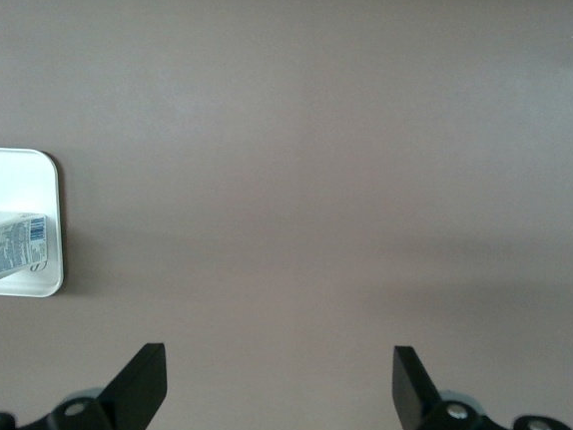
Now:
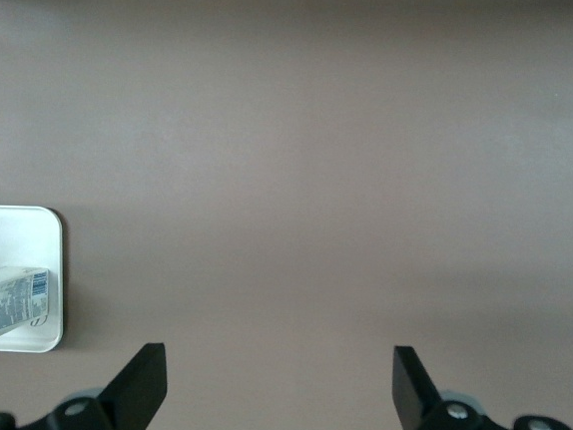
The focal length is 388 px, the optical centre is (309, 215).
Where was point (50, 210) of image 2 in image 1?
[43, 153]
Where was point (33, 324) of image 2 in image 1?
[33, 269]
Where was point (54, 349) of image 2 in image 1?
[55, 294]
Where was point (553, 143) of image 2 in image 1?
[565, 88]
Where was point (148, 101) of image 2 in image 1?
[142, 37]
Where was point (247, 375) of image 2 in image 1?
[247, 320]
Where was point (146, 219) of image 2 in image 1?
[143, 164]
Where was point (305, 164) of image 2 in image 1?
[308, 107]
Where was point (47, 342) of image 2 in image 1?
[47, 287]
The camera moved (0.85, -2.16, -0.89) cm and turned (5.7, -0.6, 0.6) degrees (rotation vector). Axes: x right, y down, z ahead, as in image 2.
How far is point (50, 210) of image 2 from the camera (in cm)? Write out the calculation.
Match in image 1: (43, 153)
Lens distortion: small
Without the rotation = (43, 153) rotated by (-5.7, 0.6, -0.6) degrees = (51, 195)
Disparity in y = 195 - 210 = -15 px
Pixels from centre = 195 - 215 = -20 px
Depth = (focal length * move down - pixels from centre * move ahead) / disparity = (388 * (-2.16) - (-20) * (-0.89)) / (-15) = (-838.08 - 17.8) / (-15) = -855.88 / (-15) = 57.1 cm
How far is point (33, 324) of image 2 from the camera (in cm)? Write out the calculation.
Match in image 1: (33, 269)
Lens distortion: small
Without the rotation = (33, 269) rotated by (-5.7, 0.6, -0.6) degrees = (35, 311)
Disparity in y = 311 - 324 = -13 px
Pixels from centre = 311 - 215 = 96 px
Depth = (focal length * move down - pixels from centre * move ahead) / disparity = (388 * (-2.16) - 96 * (-0.89)) / (-13) = (-838.08 - (-85.44)) / (-13) = -752.64 / (-13) = 57.9 cm
